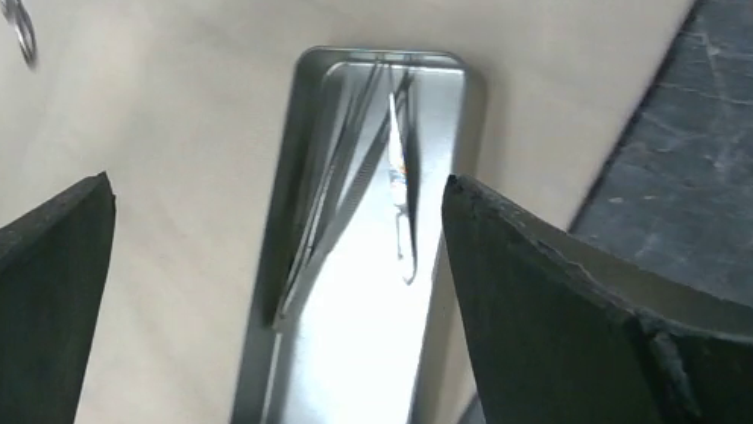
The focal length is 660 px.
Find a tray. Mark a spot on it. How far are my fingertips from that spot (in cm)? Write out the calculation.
Where the fingertips would meet: at (276, 189), depth: about 15.0 cm
Tray: at (328, 374), depth: about 31.3 cm
Ahead = object depth - fingertip depth = 31.3 - 15.0 = 16.3 cm
Right of the fingertips: about 2.3 cm
Down from the fingertips: about 10.7 cm
Total distance = sqrt(ahead^2 + right^2 + down^2) = sqrt(16.3^2 + 2.3^2 + 10.7^2) = 19.6 cm
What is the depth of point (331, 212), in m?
0.327
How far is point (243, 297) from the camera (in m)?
0.346
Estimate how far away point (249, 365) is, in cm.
32.5
